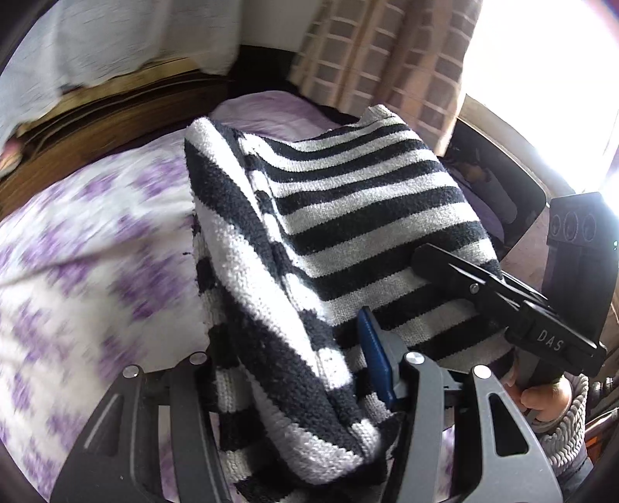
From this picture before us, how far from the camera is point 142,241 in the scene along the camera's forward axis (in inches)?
7.00

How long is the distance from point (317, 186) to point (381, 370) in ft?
0.37

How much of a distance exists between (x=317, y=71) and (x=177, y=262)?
0.36m

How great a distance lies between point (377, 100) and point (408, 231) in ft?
1.06

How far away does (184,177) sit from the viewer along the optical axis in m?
0.22

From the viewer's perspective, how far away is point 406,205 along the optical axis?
134mm

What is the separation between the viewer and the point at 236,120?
0.32 m

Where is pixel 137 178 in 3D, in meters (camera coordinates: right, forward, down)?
(-0.183, 0.202, -0.083)

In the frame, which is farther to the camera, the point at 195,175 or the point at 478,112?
the point at 478,112

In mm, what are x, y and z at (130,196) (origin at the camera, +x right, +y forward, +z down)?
(-176, 188, -59)

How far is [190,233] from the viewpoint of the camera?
0.20 meters

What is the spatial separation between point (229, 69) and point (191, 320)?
0.57m

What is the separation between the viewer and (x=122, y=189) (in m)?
0.19

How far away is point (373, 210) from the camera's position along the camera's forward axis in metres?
0.14

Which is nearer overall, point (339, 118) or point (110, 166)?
point (110, 166)

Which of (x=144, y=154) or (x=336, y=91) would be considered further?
(x=336, y=91)

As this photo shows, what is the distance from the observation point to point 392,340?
0.296 feet
